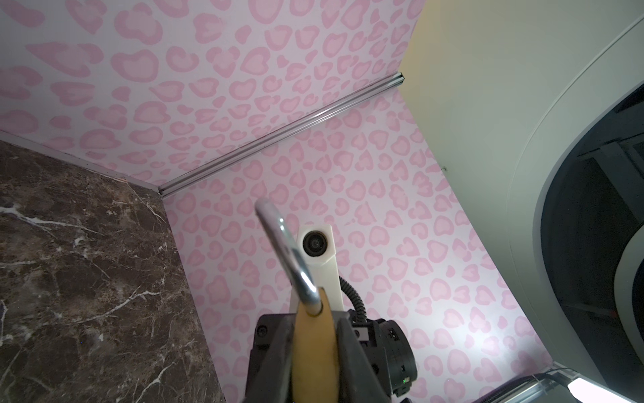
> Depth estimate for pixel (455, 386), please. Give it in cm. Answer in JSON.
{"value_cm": 69.7}
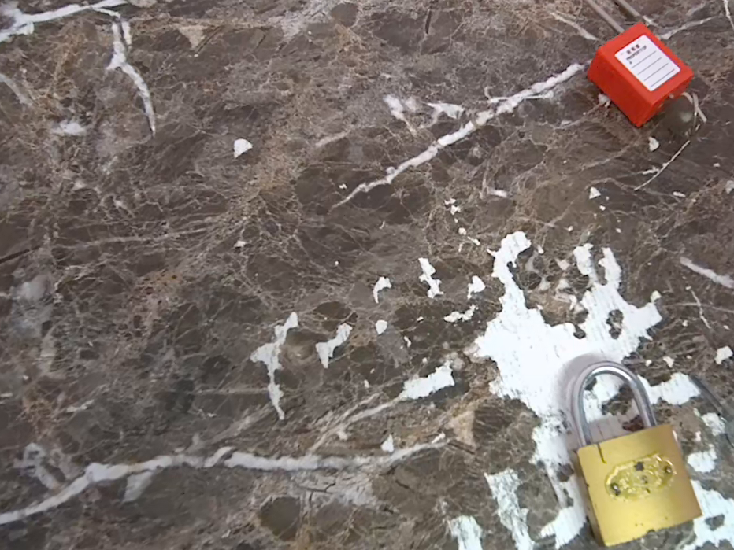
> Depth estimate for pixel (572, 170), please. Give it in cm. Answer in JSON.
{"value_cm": 28.5}
